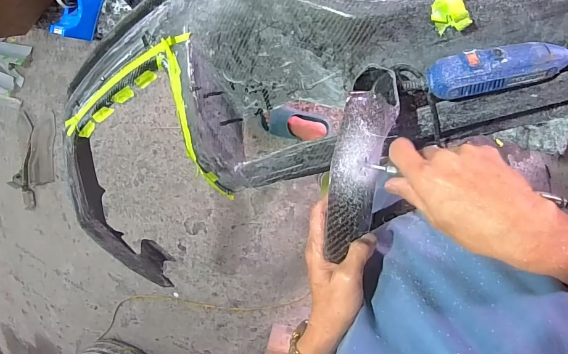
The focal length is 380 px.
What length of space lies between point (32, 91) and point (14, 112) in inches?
7.54

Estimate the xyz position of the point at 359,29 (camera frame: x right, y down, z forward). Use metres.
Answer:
(0.079, -0.159, 0.382)

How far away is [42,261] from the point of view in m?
2.01

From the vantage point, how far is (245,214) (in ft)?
5.05

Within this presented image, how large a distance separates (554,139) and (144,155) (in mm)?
1506

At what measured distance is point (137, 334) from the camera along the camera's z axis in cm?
191.3

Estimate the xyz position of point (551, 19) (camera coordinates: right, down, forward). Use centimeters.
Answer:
(31.8, -18.8, 34.2)

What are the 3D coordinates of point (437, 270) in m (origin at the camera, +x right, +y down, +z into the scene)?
(0.137, 0.088, 0.318)

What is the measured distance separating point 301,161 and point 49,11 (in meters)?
0.69

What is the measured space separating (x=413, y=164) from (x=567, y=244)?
0.447 ft

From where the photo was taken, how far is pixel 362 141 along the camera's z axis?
1.129 ft

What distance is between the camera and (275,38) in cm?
43.9

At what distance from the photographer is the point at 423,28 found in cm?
37.0

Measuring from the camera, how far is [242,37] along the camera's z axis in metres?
0.45

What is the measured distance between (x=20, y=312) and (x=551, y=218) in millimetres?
3255

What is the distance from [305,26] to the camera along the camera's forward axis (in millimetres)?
405

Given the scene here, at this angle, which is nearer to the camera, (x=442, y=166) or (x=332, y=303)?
(x=442, y=166)

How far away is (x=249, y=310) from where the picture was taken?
167.3 cm

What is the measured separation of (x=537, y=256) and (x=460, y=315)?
78 millimetres
